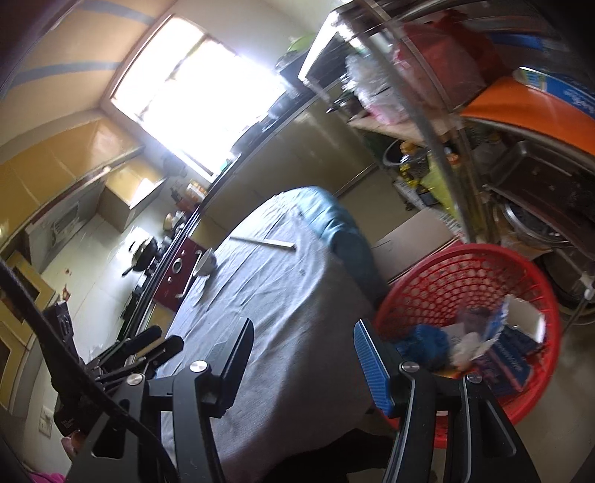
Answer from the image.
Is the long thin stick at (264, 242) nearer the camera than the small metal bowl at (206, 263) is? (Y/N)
Y
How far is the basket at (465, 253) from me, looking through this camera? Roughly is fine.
Approx. 24 centimetres
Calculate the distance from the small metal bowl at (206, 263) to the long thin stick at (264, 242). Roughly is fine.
Approx. 31 centimetres
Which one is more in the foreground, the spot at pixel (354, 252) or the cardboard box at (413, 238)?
The spot at pixel (354, 252)
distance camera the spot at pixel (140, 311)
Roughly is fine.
Approx. 89 centimetres
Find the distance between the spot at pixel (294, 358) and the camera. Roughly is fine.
Approx. 27 centimetres
